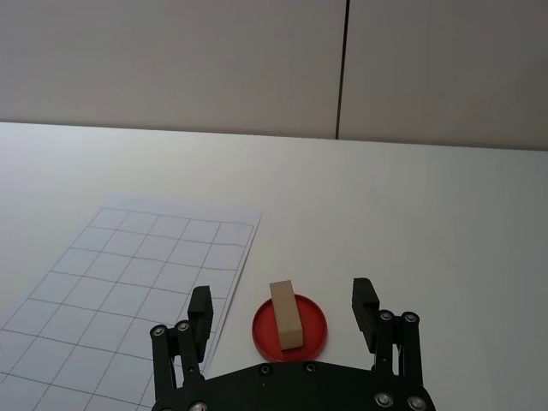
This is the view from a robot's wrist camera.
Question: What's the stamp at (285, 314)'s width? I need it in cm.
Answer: Looks like 1.9 cm.

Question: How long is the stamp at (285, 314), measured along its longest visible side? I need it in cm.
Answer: My estimate is 5.3 cm.

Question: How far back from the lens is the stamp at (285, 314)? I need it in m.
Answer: 0.266 m.

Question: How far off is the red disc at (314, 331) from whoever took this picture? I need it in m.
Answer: It's roughly 0.286 m from the lens.

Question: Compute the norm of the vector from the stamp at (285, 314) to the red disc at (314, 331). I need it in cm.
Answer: About 3.9 cm.

